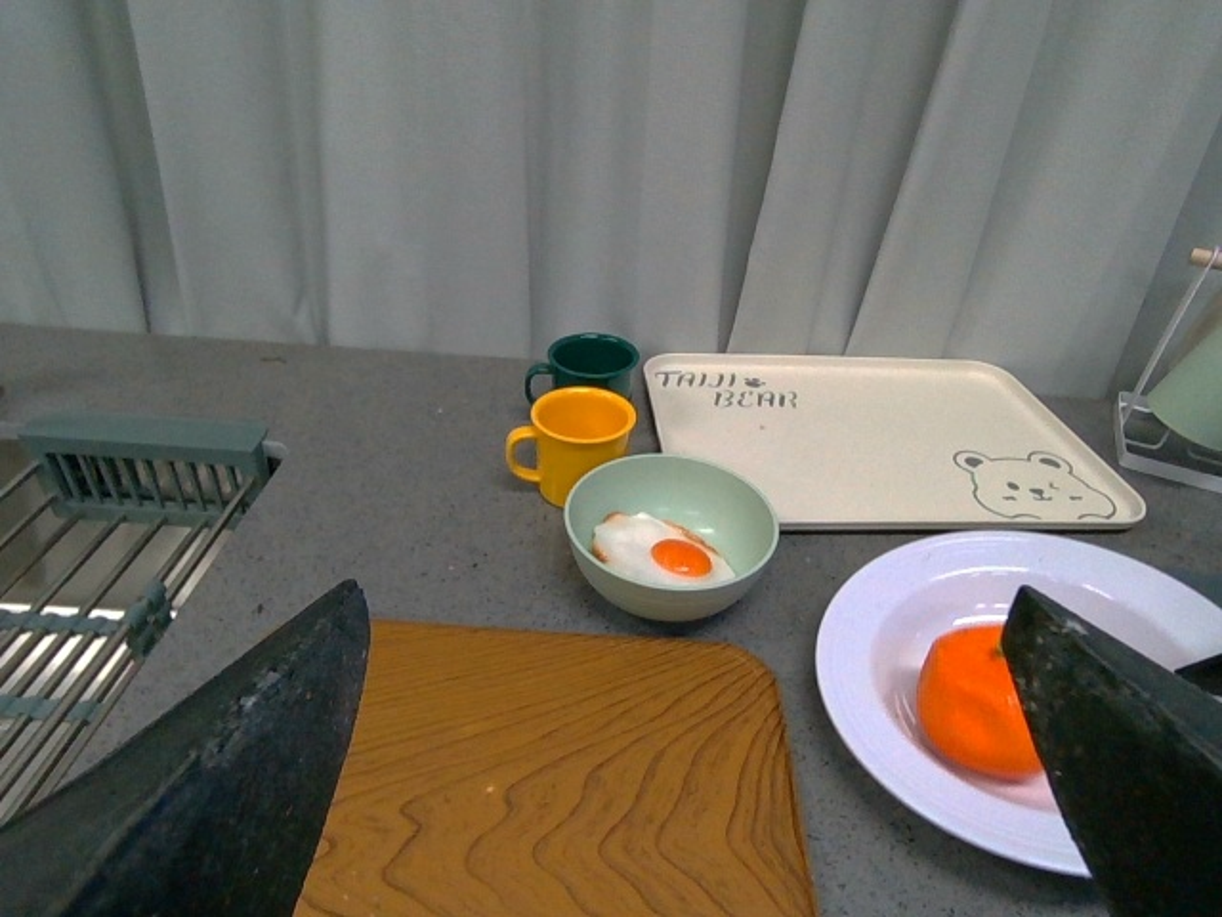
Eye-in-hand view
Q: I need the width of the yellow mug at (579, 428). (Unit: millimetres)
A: approximately 89 millimeters
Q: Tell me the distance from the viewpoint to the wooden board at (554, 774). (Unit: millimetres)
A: approximately 375 millimeters
